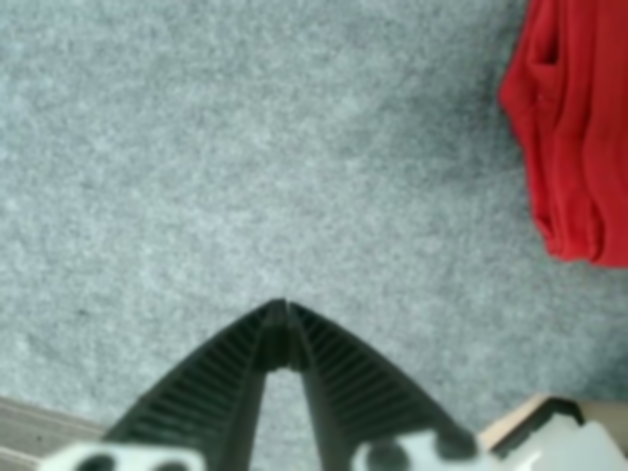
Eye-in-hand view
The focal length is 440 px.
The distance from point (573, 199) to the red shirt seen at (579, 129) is 30 mm.
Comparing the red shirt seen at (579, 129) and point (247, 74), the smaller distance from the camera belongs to the red shirt seen at (579, 129).
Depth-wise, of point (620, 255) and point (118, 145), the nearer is point (620, 255).
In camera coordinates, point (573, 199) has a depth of 190 mm.
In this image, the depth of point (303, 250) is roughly 246 mm.
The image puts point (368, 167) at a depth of 229 mm.
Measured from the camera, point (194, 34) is 233 mm away.
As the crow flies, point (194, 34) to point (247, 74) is 35 mm.
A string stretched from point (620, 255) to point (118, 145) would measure 258 mm.
